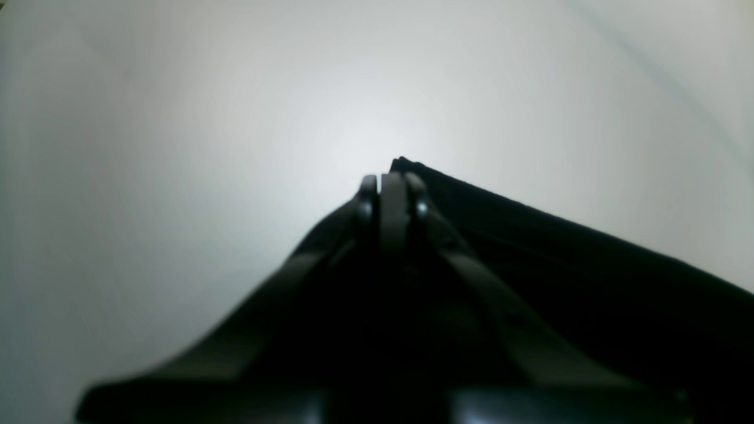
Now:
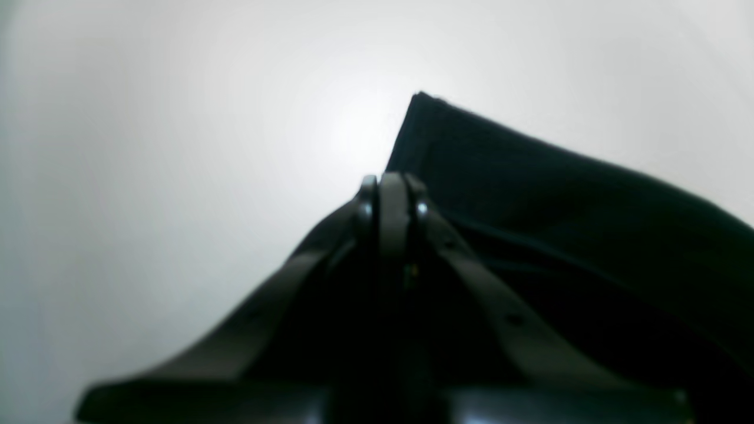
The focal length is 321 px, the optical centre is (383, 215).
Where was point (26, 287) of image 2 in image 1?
[18, 364]
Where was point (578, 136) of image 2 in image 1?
[552, 194]
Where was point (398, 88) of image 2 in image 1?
[380, 153]
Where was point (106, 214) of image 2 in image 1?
[98, 288]
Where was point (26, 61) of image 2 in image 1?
[25, 136]
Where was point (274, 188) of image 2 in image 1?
[261, 256]
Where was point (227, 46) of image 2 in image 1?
[217, 118]
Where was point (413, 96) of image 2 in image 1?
[394, 160]
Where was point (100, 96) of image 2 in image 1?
[95, 169]
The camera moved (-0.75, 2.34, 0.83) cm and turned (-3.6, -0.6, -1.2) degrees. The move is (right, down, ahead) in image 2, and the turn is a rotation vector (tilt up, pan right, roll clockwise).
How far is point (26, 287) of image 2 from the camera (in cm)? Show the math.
In image 1: (18, 364)
Lens distortion: too large to triangulate
Depth ≈ 13.9 cm
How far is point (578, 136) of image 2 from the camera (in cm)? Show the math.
In image 1: (552, 194)
Lens distortion: small
Without the rotation = (552, 194) rotated by (3.6, 0.6, 1.2) degrees = (558, 177)
Parallax in y = 177 - 136 = 41 px
Pixels from centre = 177 - 215 = -38 px
Depth = (focal length · move down - pixels from centre · move ahead) / parallax = (321 · 2.34 - (-38) · 0.83) / 41 = (751.14 - (-31.54)) / 41 = 782.68 / 41 = 19.1 cm
